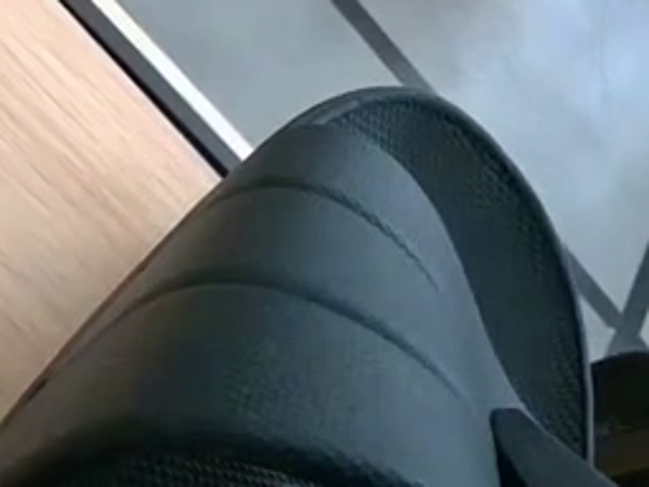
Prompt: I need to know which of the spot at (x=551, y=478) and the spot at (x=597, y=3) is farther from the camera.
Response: the spot at (x=597, y=3)

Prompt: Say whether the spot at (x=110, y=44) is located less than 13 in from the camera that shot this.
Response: yes

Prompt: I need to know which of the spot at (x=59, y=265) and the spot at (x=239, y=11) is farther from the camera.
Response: the spot at (x=239, y=11)

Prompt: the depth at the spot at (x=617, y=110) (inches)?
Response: 88.8 in

